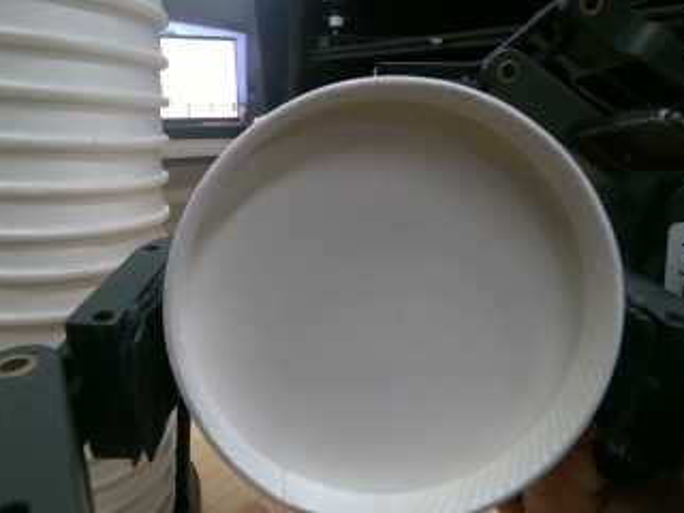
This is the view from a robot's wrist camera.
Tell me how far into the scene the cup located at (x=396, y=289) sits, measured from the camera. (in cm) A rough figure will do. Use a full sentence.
The cup located at (x=396, y=289) has a depth from the camera of 8 cm.

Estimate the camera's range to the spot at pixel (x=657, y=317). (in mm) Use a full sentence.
The z-distance from the camera to the spot at pixel (x=657, y=317) is 76 mm.

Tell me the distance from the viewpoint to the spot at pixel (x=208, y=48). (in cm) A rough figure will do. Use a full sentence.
The spot at pixel (x=208, y=48) has a depth from the camera of 206 cm.

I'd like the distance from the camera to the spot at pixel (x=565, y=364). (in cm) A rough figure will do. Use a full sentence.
The camera sees the spot at pixel (x=565, y=364) at a depth of 8 cm.

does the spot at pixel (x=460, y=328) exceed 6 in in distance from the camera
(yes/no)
No

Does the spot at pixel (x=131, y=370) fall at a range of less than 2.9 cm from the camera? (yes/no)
No

